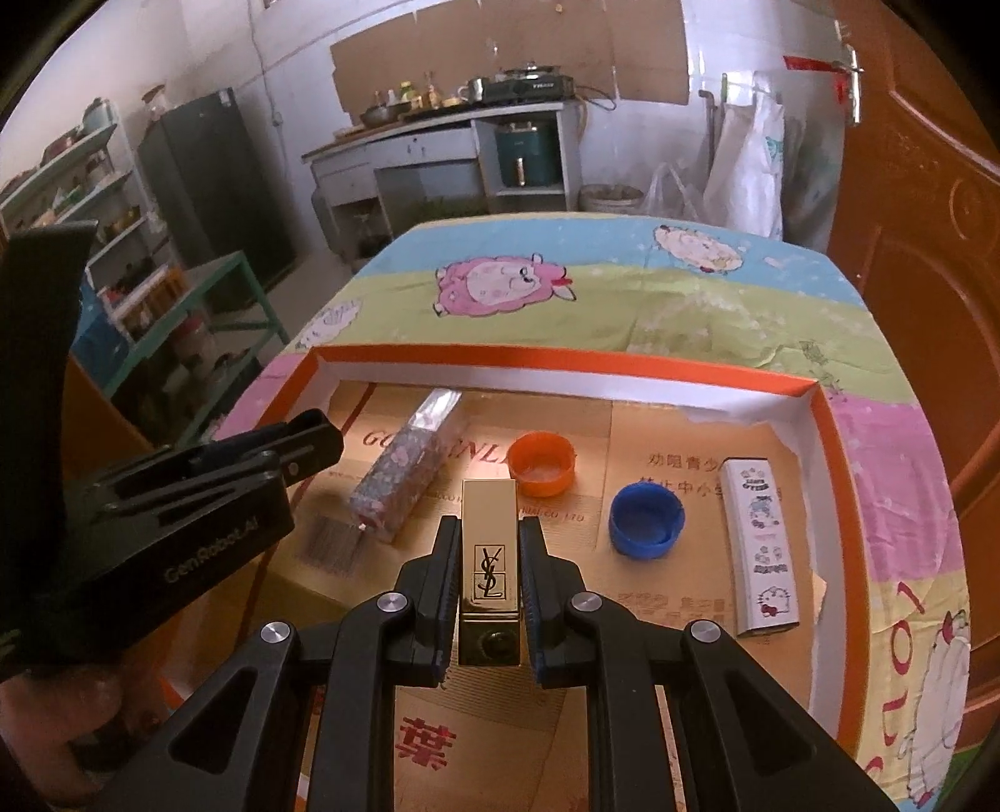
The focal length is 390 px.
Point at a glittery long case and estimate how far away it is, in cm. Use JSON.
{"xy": [407, 466], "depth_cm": 16.4}
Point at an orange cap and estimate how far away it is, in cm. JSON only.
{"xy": [541, 463], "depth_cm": 17.6}
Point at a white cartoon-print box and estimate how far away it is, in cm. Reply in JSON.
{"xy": [758, 553], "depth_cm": 11.8}
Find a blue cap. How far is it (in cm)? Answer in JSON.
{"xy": [645, 520], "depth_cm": 14.4}
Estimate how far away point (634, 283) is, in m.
0.274
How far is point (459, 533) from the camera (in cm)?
11.0
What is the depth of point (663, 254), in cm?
30.1
